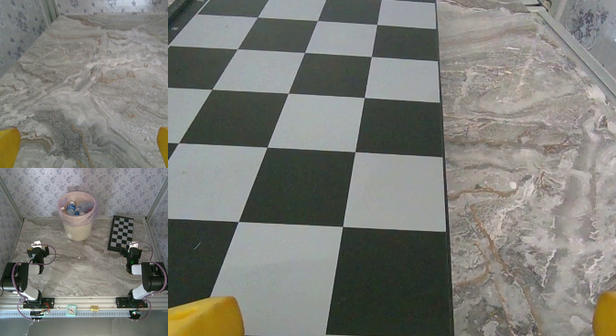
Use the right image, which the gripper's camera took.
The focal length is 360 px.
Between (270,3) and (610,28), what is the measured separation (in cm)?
33.4

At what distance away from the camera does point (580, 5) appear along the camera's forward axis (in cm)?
40.4

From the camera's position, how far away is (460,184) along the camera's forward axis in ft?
0.667

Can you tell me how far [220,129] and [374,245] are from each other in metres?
0.096

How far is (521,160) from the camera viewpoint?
21.6cm

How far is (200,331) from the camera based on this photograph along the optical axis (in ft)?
0.262

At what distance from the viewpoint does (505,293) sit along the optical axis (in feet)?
0.526

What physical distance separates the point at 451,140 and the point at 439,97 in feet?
0.143

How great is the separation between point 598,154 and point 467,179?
91 millimetres

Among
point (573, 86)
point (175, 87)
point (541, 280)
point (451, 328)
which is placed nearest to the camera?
point (451, 328)

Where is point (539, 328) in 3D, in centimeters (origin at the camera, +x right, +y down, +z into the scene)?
(6.5, 7.0, 15.0)

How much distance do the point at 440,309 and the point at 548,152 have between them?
0.477ft

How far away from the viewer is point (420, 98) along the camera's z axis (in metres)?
0.190

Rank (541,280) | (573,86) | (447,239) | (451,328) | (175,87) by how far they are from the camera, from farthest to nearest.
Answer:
(573,86), (175,87), (541,280), (447,239), (451,328)

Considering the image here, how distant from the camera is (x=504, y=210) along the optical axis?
0.191 meters

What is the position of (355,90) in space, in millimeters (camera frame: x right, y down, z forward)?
(-19, -41, 194)

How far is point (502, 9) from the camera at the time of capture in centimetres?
35.5

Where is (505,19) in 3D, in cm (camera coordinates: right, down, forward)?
(10.9, -14.4, 34.1)

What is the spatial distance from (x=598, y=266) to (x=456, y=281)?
0.239 feet

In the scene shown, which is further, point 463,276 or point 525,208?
point 525,208

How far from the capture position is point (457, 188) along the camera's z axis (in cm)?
20.1

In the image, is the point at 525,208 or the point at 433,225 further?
the point at 525,208

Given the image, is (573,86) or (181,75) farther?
(573,86)
